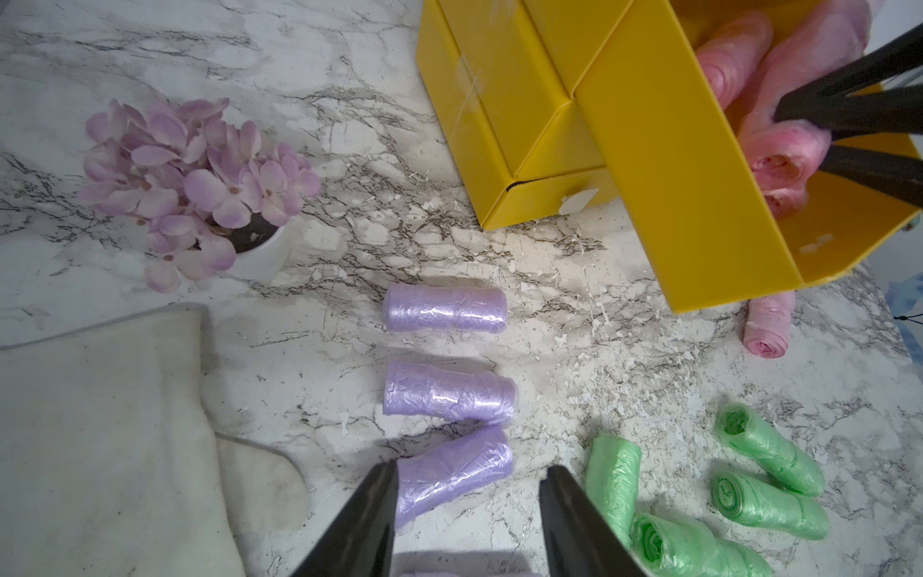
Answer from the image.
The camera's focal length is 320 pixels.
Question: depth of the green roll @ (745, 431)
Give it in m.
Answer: 0.311 meters

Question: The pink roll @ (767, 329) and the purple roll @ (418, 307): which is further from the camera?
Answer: the pink roll

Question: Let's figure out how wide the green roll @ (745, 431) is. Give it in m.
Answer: 0.033 meters

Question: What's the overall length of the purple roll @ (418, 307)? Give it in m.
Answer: 0.101 meters

